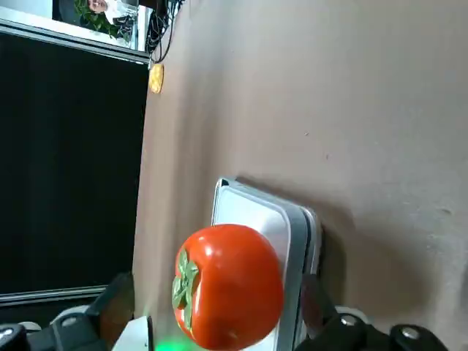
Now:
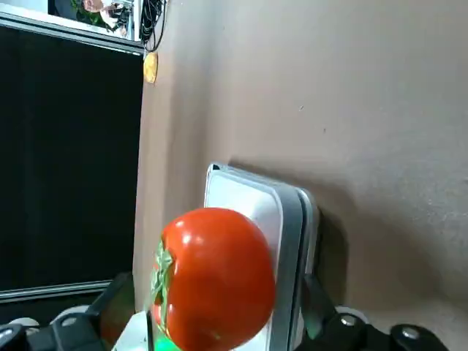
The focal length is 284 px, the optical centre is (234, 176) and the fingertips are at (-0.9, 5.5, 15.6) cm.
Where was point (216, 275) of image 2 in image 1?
[234, 283]
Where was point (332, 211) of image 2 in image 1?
[333, 228]
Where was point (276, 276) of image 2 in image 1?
[284, 284]
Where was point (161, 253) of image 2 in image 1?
[186, 263]
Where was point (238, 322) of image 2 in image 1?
[252, 324]
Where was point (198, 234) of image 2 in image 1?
[218, 247]
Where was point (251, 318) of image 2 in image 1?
[263, 320]
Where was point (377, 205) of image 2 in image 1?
[372, 225]
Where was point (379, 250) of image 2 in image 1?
[374, 264]
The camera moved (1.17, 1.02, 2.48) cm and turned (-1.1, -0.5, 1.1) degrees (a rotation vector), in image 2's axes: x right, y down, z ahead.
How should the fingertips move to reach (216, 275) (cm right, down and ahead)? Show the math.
Same point in image 1: (234, 283)
Lens distortion: small
Without the rotation = (234, 283) rotated by (1.1, 0.5, -1.1) degrees = (238, 277)
Parallax in x = 238 − 216 = 22 px
Pixels from centre = 238 − 234 = 4 px
Depth = (focal length × move right − pixels from centre × move ahead) ÷ parallax = (284 × 1.17 − 4 × 2.48) ÷ 22 = (332.28 − 9.92) ÷ 22 = 322.36 ÷ 22 = 14.7 cm
Right of the camera = (x − centre x) × depth ÷ focal length = (216 − 234) × 14.7 ÷ 284 = -0.9 cm
Down from the camera = (y − centre y) × depth ÷ focal length = (275 − 176) × 14.7 ÷ 284 = 5.1 cm
From the fingertips = (right, down, depth) − fingertips = (-0.9, 5.1, 14.7) − (-0.9, 5.5, 15.6) = (0.0, -0.4, -0.9) cm
Between the fingers? yes
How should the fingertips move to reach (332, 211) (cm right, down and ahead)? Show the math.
Same point in image 1: (333, 228)
Lens distortion: small
Without the rotation = (333, 228) rotated by (1.1, 0.5, -1.1) degrees = (336, 221)
Parallax in y = 221 − 211 = 10 px
Pixels from centre = 221 − 176 = 45 px
Depth = (focal length × move down − pixels from centre × move ahead) ÷ parallax = (284 × 1.02 − 45 × 2.48) ÷ 10 = (289.68 − 111.6) ÷ 10 = 178.08 ÷ 10 = 17.8 cm
Right of the camera = (x − centre x) × depth ÷ focal length = (332 − 234) × 17.8 ÷ 284 = 6.1 cm
Down from the camera = (y − centre y) × depth ÷ focal length = (211 − 176) × 17.8 ÷ 284 = 2.2 cm
From the fingertips = (right, down, depth) − fingertips = (6.1, 2.2, 17.8) − (-0.9, 5.5, 15.6) = (7.0, -3.3, 2.2) cm
Between the fingers? no
